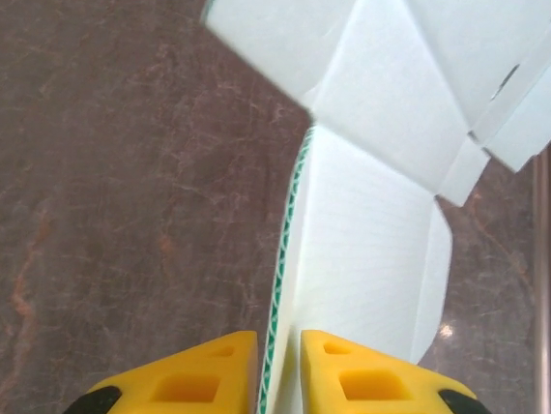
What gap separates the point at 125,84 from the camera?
1.340 ft

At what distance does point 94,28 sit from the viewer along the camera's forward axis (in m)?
0.44

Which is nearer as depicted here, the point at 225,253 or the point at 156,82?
the point at 225,253

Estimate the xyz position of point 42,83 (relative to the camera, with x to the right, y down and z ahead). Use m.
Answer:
(-0.238, -0.126, 0.383)

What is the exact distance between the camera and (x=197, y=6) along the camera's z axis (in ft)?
1.66

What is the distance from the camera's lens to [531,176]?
493mm

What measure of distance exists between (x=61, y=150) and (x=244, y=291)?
215mm

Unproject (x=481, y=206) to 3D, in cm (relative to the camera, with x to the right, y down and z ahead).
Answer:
(24.2, -0.1, 44.4)

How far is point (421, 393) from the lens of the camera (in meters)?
0.06

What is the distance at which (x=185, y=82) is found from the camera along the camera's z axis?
1.414ft

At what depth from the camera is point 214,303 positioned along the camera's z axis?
31.5cm

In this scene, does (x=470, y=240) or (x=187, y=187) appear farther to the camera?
(x=470, y=240)

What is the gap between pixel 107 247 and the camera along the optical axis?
0.32m

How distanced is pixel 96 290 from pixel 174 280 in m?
0.06

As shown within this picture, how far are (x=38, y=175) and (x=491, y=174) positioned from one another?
50.1 centimetres

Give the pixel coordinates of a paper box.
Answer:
(365,254)

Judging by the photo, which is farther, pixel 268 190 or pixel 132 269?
pixel 268 190
